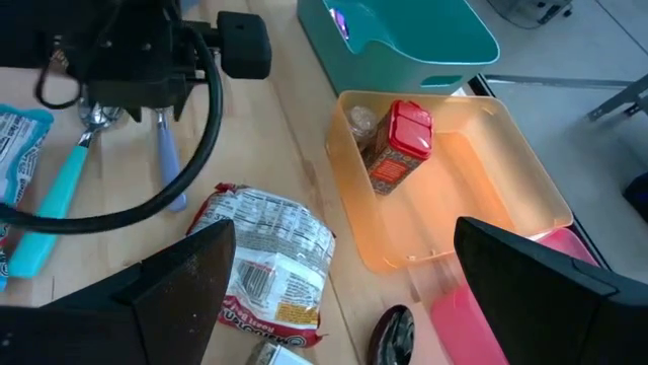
Input: lateral delta fingertips to the red lid at pixel 410,121
Round it.
Output: Right by 3 inches
Input: how far ahead along the gripper direction is the orange tray at pixel 482,180
Round it.
Output: 13 inches
Input: Before grasping the red snack bag at pixel 285,238, what lateral and vertical alignment move is needed? Round it.
Output: Left by 2 inches and down by 3 inches
Input: Tell me how much farther the gripper must advance to line up with the red-capped jar at pixel 399,147. Round it.
Output: 8 inches
Input: How much left-right adjustment before the fingers are lined up with the orange tray at pixel 482,180? Round it.
Output: Right by 8 inches
Input: How much more forward travel do the fingers need to be level with the red snack bag at pixel 285,238? Round it.
Output: 5 inches
